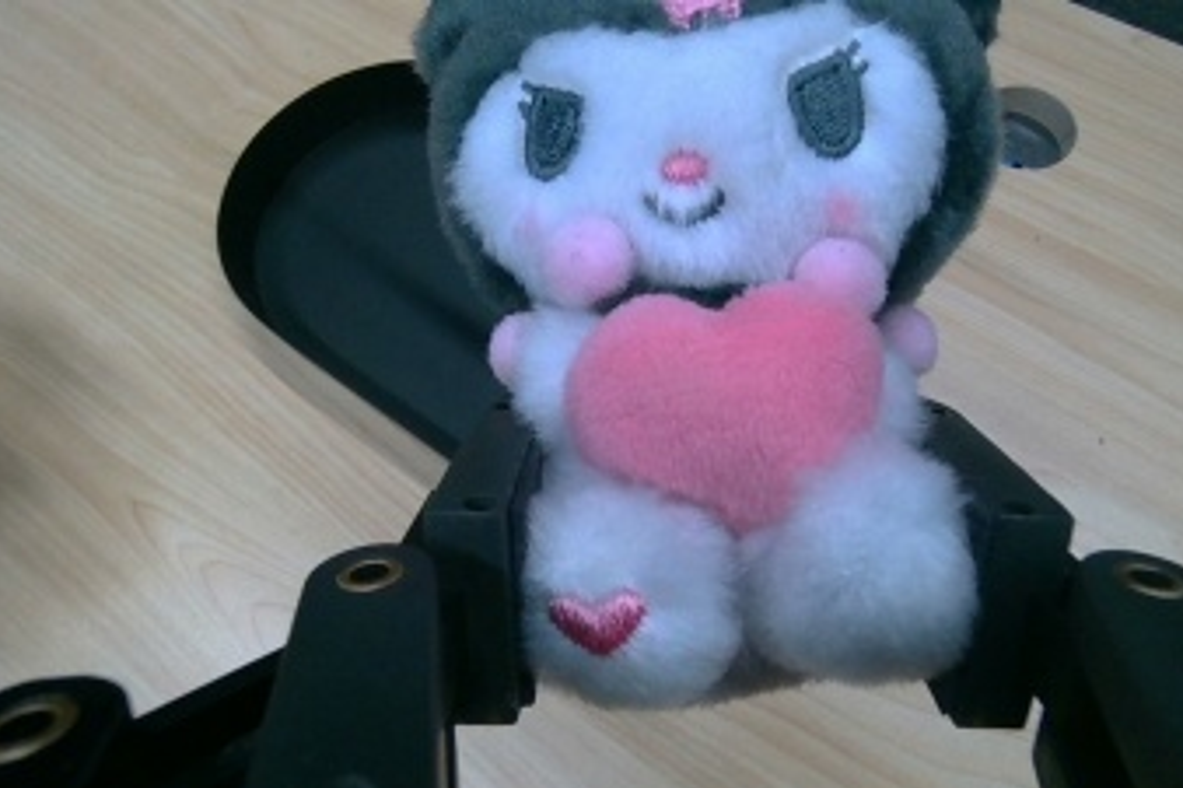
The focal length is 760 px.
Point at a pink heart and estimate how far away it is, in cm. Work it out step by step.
Location: (726, 394)
Edge pixels: (599, 326), (847, 440)
Span in pixels = sqrt((847 - 599)^2 + (440 - 326)^2) = 273 px
Actual span ≈ 2.8 cm
Distance from the camera = focal length * actual span / span in pixels = 760 * 2.8 / 273 = 7.8 cm
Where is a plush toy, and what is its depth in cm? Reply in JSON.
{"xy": [715, 159], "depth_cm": 8.4}
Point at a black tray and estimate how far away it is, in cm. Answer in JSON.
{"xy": [344, 271], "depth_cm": 35.3}
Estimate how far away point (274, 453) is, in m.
0.327
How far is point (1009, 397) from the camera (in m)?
0.315
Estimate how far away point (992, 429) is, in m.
0.310
